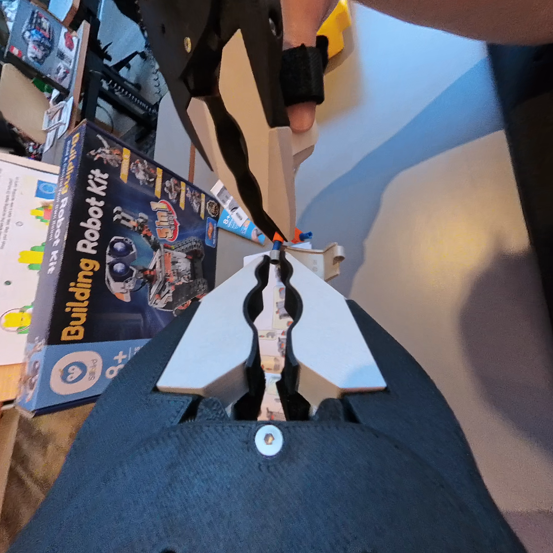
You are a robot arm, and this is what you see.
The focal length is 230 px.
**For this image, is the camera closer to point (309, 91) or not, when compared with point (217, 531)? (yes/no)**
No.

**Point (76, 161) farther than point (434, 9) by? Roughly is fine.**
4 in.

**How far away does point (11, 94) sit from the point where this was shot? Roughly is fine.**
49 in.

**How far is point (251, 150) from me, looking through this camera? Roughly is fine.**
5 in.

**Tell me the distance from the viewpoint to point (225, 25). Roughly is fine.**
4 in.

